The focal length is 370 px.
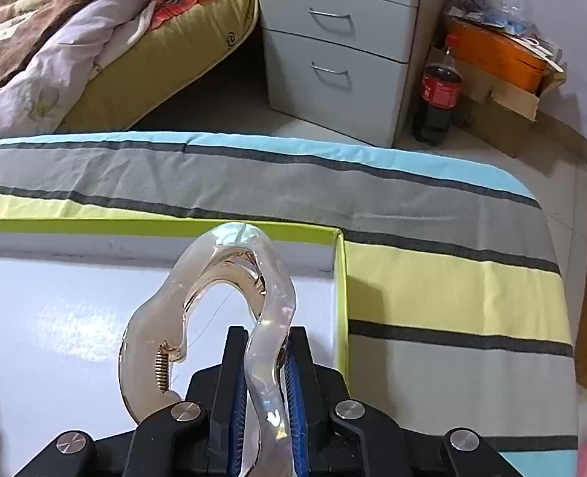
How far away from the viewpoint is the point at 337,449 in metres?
0.070

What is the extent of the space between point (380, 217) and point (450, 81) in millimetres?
785

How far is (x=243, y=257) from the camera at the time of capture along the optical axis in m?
0.113

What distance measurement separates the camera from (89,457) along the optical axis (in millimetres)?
58

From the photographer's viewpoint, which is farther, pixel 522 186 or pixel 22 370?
pixel 522 186

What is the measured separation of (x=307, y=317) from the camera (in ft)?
0.571

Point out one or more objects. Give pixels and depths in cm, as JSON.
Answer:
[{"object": "cola bottle", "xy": [438, 94], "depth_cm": 83.0}]

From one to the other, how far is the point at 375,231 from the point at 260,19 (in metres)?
0.837

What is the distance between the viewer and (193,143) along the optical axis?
24.4cm

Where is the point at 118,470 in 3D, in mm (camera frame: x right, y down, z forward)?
(-35, 48, 60)

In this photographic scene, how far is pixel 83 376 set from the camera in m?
0.153

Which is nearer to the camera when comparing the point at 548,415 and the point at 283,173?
the point at 548,415

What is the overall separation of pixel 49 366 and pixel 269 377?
0.135 m

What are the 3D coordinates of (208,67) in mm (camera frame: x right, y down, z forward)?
(-192, -401, 788)

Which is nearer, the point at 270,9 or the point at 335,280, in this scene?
the point at 335,280

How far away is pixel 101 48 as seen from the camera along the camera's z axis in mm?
567

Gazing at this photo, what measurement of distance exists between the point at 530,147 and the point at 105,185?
1.202m

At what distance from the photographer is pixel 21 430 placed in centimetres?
13.3
